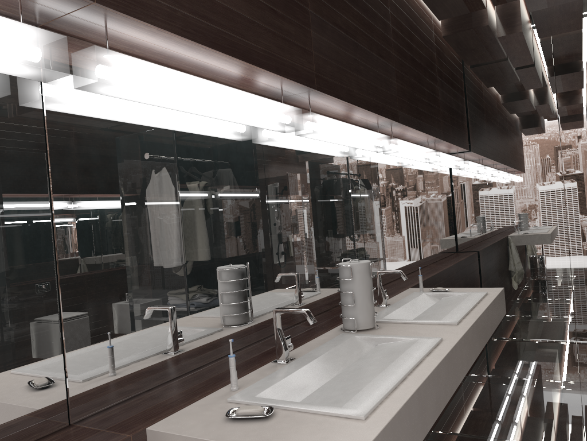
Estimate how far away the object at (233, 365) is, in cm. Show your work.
Edge pixels: (231, 339), (235, 390)
Physical span ≈ 13.5 cm
Span in pixels = √((235 − 231)² + (390 − 339)²) = 51 px
Focal length ≈ 510 px
Distance = focal length × physical span ÷ span in pixels = 510 × 13.5 ÷ 51 = 135.0 cm
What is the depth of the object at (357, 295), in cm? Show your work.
Edge pixels: (354, 259), (359, 330)
Physical span ≈ 26.7 cm
Span in pixels = √((359 − 354)² + (330 − 259)²) = 71 px
Distance = focal length × physical span ÷ span in pixels = 510 × 26.7 ÷ 71 = 191.8 cm
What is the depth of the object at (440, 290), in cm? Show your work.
Edge pixels: (429, 290), (449, 290)
Physical span ≈ 10.0 cm
Span in pixels = 449 − 429 = 20 px
Distance = focal length × physical span ÷ span in pixels = 510 × 10.0 ÷ 20 = 255.0 cm
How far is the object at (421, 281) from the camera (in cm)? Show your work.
Edge pixels: (419, 266), (421, 292)
Physical span ≈ 13.0 cm
Span in pixels = √((421 − 419)² + (292 − 266)²) = 26 px
Distance = focal length × physical span ÷ span in pixels = 510 × 13.0 ÷ 26 = 255.0 cm
